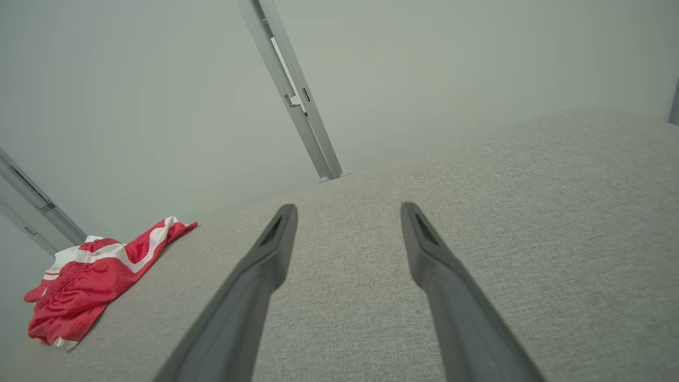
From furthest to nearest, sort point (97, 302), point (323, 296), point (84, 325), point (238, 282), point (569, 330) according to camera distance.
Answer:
point (97, 302)
point (84, 325)
point (323, 296)
point (569, 330)
point (238, 282)

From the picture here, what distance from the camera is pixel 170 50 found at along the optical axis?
0.659 metres

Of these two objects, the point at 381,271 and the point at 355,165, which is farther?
the point at 355,165

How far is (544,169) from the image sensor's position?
0.979 feet

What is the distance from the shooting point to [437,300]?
2.91 inches

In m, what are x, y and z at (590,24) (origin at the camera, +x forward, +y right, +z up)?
(0.575, 0.586, 0.387)

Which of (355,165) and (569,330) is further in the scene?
(355,165)

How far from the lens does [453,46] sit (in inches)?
24.30

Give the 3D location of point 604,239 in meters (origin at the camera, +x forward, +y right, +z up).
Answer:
(0.205, 0.217, -0.040)

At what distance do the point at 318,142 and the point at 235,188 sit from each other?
0.325 m

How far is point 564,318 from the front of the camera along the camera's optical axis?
17.2 cm

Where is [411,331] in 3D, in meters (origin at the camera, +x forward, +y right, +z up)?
(0.201, 0.056, -0.110)

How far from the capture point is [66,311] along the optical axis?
1.185 ft

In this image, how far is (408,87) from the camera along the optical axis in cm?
66.8

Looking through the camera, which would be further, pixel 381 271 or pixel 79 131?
pixel 79 131

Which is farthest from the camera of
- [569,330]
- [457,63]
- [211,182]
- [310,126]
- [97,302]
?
[211,182]

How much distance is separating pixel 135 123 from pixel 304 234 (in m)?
0.744

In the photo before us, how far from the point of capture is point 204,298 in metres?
0.314

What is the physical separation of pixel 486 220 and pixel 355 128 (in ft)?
1.706

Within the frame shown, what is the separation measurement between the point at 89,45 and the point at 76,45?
4.0 centimetres

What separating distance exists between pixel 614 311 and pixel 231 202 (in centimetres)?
91.1

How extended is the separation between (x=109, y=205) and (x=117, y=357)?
86.8 centimetres

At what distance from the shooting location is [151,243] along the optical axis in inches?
18.83
